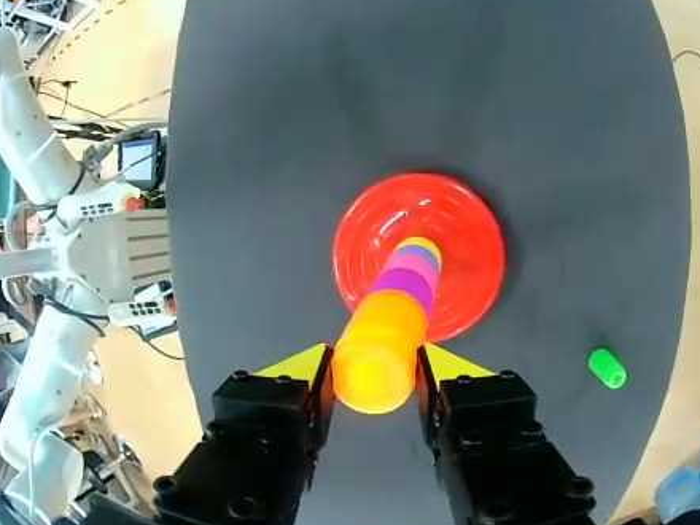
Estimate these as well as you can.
What depth would a depth sensor at the camera report for the green cylinder, in inches? No need to be exact. Answer "can't see it" if you can't see it.
around 10 inches

What's the depth to pixel <290, 428>, in inches? No need to be exact.
around 3 inches

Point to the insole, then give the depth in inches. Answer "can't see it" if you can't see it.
can't see it

